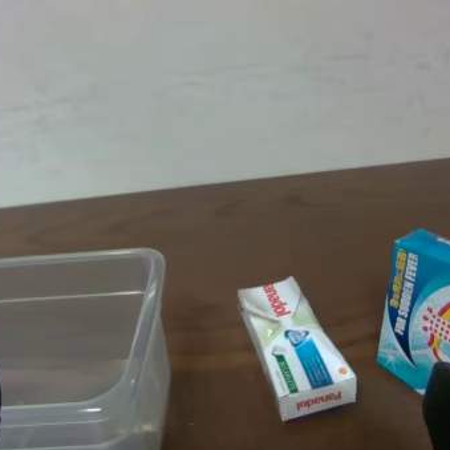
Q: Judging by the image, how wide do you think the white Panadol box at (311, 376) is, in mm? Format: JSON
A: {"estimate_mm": 47}
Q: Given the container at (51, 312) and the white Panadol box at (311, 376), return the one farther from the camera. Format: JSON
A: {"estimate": "container"}
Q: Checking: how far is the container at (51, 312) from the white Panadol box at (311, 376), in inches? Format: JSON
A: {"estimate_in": 7.5}
